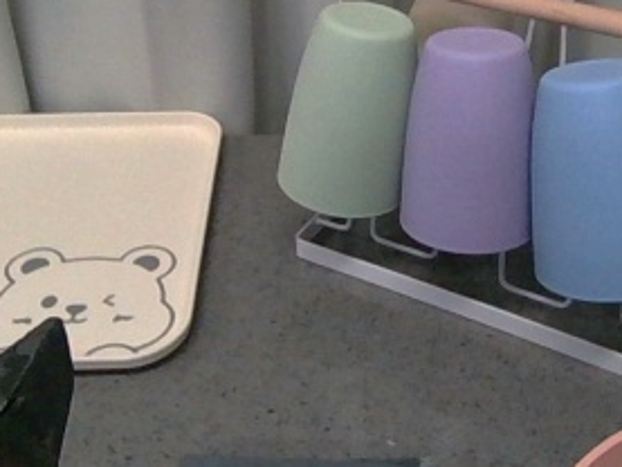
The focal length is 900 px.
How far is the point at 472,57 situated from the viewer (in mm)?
446

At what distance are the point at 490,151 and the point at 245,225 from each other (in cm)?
21.1

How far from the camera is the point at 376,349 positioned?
0.512 meters

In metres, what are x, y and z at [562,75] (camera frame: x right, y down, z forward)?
(0.124, -0.078, 0.431)

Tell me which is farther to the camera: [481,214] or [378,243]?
[378,243]

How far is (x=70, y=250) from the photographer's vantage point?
0.593m

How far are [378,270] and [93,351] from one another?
173 millimetres

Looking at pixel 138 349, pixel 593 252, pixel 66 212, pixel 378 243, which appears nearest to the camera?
pixel 593 252

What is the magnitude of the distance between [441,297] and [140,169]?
0.257m

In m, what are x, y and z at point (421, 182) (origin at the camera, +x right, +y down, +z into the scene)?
(0.060, -0.028, 0.484)

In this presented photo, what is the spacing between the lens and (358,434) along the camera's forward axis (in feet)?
1.520

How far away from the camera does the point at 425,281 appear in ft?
1.791

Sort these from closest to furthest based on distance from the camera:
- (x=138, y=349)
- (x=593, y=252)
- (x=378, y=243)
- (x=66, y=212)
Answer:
1. (x=593, y=252)
2. (x=138, y=349)
3. (x=378, y=243)
4. (x=66, y=212)

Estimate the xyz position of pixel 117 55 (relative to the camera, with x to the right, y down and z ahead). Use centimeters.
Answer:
(-14.9, -13.9, 68.9)

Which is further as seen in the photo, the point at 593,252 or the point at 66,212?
the point at 66,212

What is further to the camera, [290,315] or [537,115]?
[290,315]

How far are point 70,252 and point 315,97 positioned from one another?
20.6 centimetres

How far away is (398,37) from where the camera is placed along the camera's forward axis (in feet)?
1.535

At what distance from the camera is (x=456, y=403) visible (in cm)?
47.7

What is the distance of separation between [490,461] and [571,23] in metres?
0.233

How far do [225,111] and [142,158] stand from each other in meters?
0.080

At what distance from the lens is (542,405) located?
0.474 m

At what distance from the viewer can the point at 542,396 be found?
0.479 meters
